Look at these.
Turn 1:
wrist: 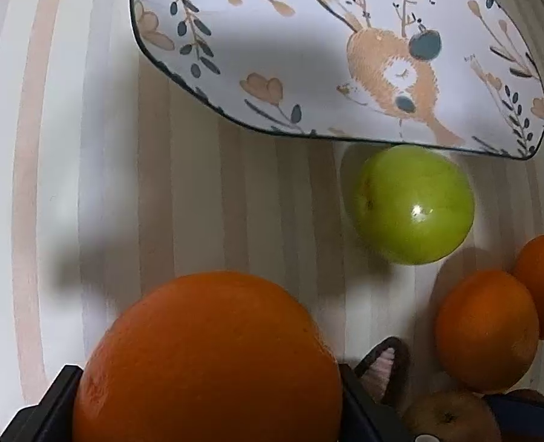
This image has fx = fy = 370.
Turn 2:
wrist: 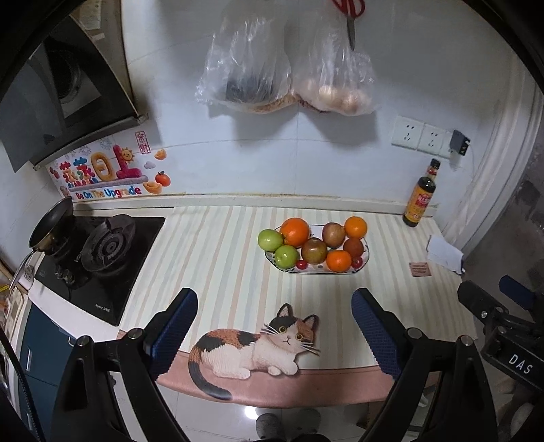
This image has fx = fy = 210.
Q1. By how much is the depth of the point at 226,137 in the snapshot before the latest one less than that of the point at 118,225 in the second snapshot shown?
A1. 406 mm

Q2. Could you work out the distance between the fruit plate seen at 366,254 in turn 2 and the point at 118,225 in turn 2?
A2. 778 mm

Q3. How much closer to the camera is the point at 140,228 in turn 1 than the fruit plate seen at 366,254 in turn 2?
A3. 341 mm

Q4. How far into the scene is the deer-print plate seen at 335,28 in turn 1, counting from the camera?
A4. 187 mm

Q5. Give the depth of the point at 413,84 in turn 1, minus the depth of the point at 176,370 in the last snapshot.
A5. -137 mm

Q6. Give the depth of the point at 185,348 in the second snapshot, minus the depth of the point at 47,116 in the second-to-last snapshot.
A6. 216 mm

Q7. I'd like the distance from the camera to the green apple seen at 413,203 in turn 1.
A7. 137 mm

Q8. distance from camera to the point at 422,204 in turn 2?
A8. 511 mm

